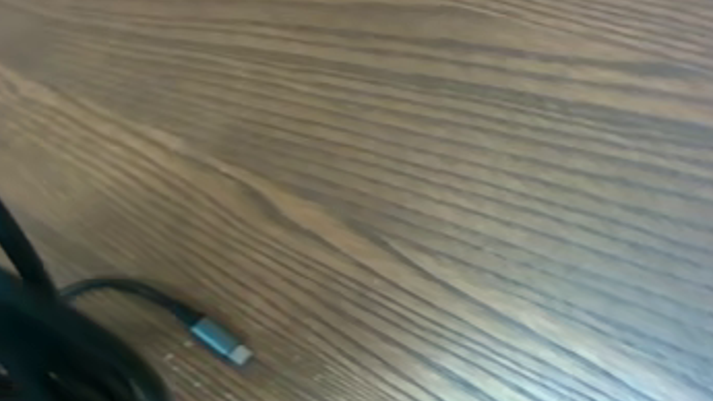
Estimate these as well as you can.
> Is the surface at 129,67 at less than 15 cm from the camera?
no
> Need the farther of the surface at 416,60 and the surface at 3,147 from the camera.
the surface at 3,147
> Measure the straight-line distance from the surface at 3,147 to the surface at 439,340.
28.1 cm
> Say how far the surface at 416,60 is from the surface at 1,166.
24.4 cm
